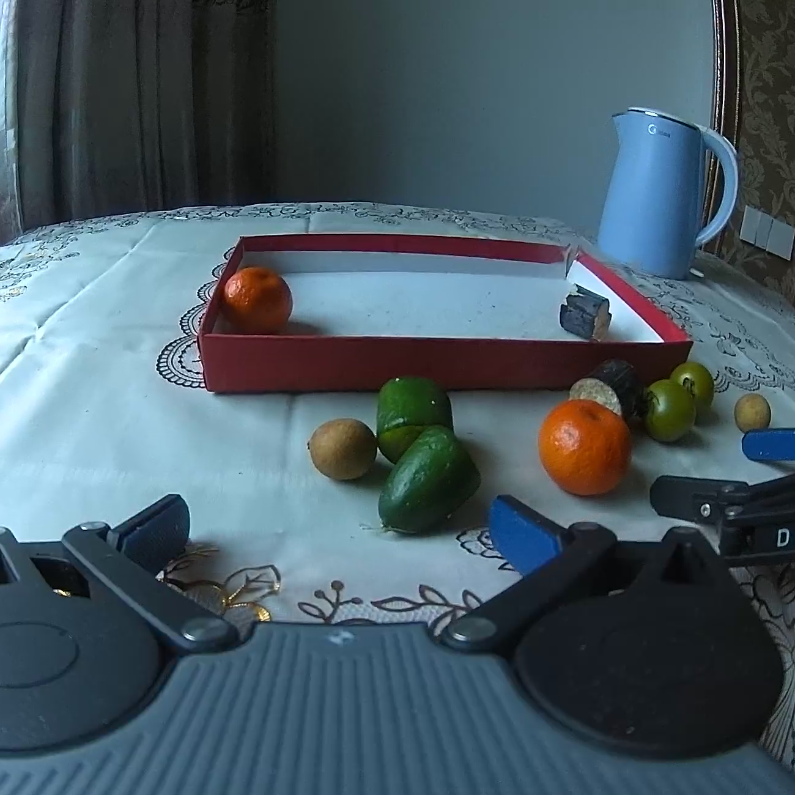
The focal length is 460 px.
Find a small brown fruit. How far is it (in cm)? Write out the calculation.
Pixel: (340, 445)
Endpoints: (308, 449), (376, 449)
Size in pixels = 376 - 308 = 68 px
Actual size ≈ 2.7 cm
Depth = focal length × actual size / size in pixels = 460 × 2.7 / 68 = 18.3 cm
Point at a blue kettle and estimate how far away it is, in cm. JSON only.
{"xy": [650, 230], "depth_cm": 48.1}
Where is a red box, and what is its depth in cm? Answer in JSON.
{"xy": [466, 313], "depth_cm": 32.8}
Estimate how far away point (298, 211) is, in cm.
59.8
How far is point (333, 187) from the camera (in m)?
1.261
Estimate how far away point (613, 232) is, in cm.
52.8
